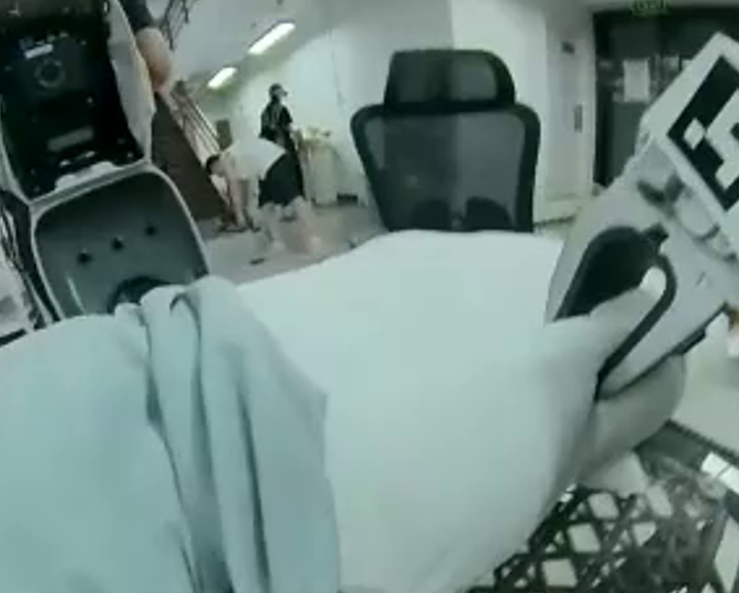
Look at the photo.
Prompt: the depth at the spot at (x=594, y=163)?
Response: About 511 cm.

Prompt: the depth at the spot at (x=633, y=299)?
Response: About 26 cm.

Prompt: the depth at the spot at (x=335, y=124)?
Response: About 484 cm.

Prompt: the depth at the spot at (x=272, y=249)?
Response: About 393 cm.

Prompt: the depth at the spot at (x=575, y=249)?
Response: About 26 cm.

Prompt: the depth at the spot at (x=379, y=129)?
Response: About 107 cm.

